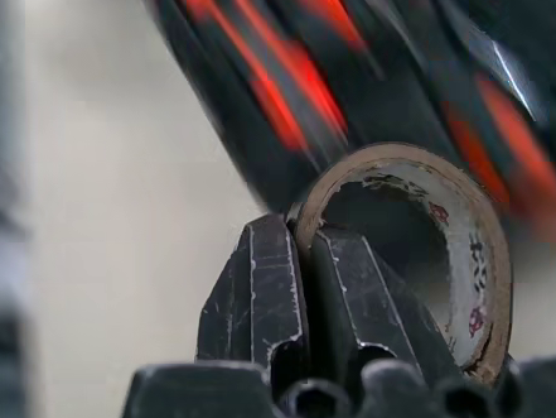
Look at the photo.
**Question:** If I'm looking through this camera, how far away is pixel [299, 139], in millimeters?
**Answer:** ~194mm

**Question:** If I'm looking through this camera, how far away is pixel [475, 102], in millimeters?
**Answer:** ~195mm

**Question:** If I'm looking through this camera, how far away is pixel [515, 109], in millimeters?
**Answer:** ~194mm

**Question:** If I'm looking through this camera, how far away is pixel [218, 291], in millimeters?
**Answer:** ~75mm

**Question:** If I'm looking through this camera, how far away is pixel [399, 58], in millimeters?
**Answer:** ~208mm

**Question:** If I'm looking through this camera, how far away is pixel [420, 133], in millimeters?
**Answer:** ~190mm

